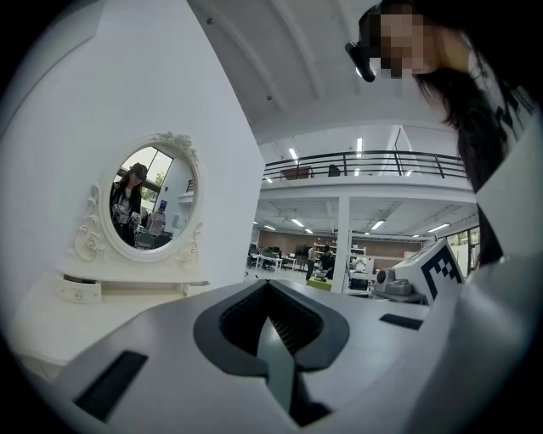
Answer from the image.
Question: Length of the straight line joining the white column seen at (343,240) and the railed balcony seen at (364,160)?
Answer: 2.44 meters

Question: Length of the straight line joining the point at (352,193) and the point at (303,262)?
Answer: 4.31 meters

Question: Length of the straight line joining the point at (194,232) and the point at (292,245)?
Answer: 5.71 meters

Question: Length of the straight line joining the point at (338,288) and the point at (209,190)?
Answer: 2.63 meters

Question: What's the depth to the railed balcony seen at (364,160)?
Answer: 2.94 meters

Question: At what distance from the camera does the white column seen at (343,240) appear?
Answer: 2.27 meters

